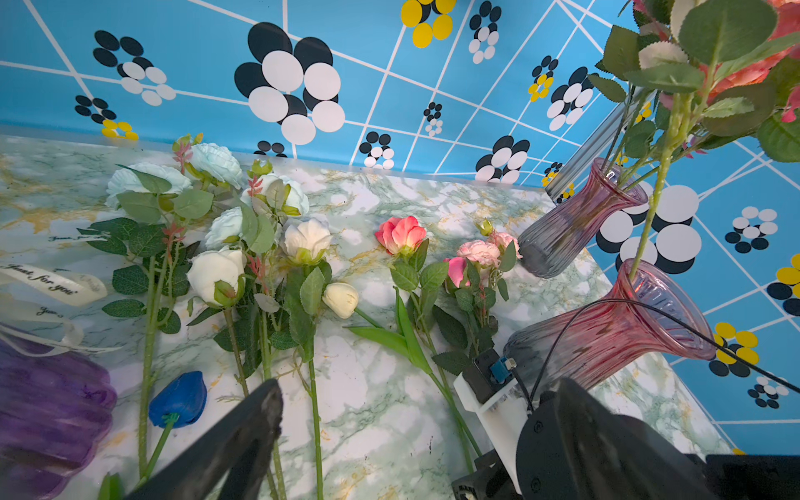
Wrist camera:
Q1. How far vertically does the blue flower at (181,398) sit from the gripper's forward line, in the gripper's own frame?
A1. down: 13.9 cm

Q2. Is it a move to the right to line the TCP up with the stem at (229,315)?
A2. no

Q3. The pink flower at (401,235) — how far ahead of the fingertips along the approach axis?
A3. approx. 31.7 cm

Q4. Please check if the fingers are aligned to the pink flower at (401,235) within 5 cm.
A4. no

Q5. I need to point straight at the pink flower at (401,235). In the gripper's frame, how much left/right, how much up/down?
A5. left: 1.7 cm; down: 10.3 cm

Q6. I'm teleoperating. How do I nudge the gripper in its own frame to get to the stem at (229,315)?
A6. left: 20.0 cm; down: 12.1 cm; forward: 17.1 cm

